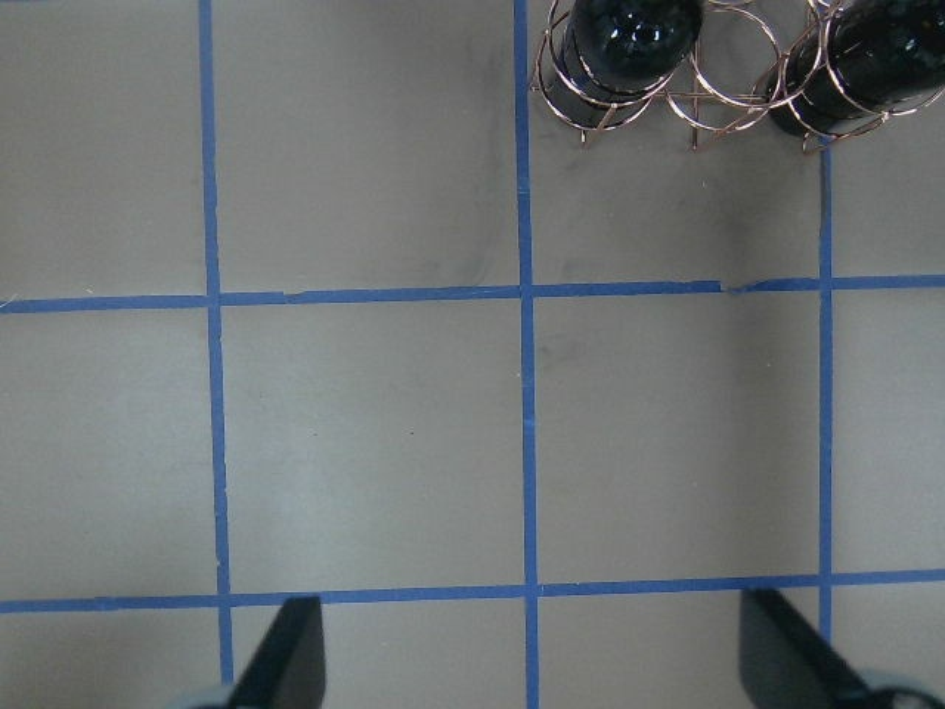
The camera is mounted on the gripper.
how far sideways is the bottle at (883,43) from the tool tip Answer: right 21.5 centimeters
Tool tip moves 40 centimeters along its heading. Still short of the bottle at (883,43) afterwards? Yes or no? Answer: no
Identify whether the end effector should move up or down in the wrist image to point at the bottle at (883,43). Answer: up
